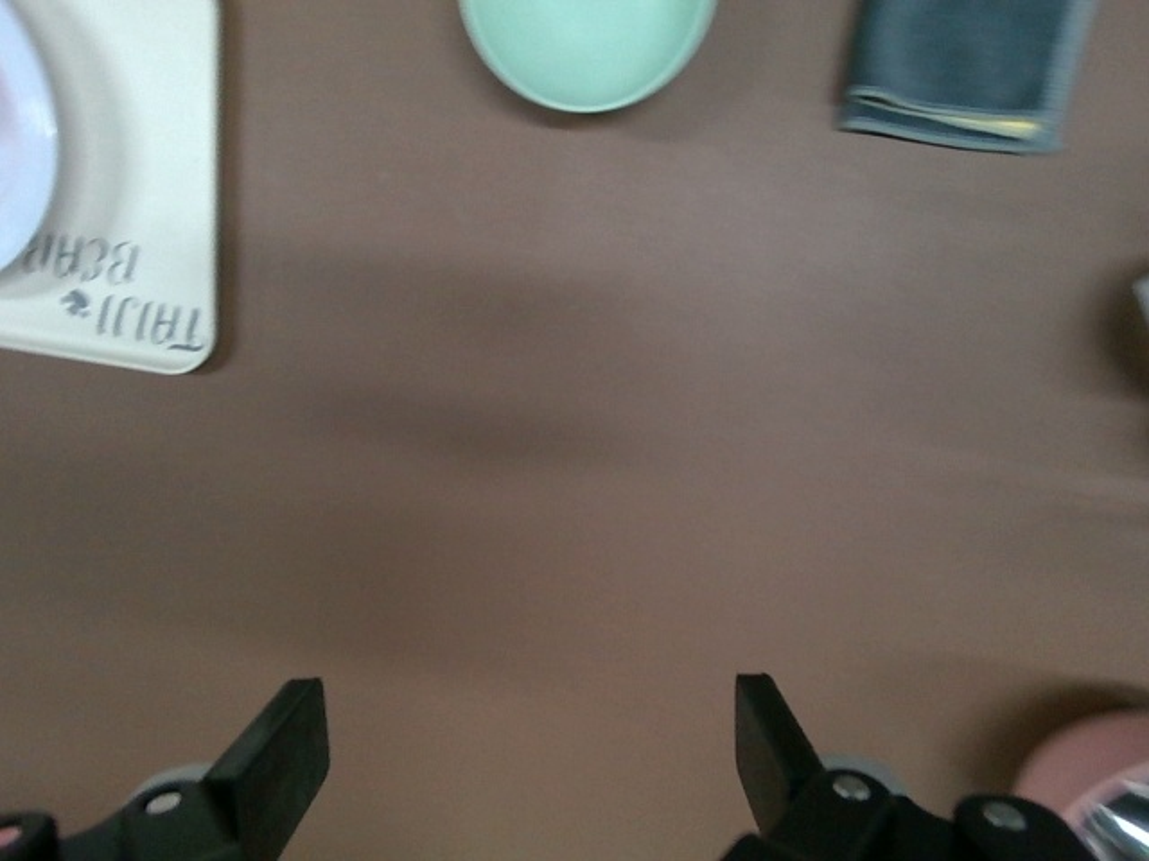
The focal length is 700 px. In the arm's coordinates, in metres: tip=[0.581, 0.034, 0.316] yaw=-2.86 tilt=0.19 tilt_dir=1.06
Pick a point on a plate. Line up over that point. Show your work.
Plate: at (571, 54)
Spot straight below the gripper: (620, 406)
Gap right in the picture: about -0.029 m
Gap up in the picture: about 0.217 m
Picture right, in the arm's axes = (cos(yaw), sin(yaw)) = (cos(-2.86), sin(-2.86)) = (-0.961, -0.278)
Picture up, in the arm's axes = (-sin(yaw), cos(yaw)) = (0.278, -0.961)
Move = gap right * picture right + gap up * picture up = -0.029 * (-0.961, -0.278) + 0.217 * (0.278, -0.961) = (0.088, -0.200) m
Goal = tip + move = (0.581, 0.034) + (0.088, -0.200) = (0.669, -0.166) m
Length of the move = sqrt(0.088^2 + (-0.200)^2) = 0.219 m
Lined up before moving (within 0.02 m)? 0.219 >= 0.02, so no
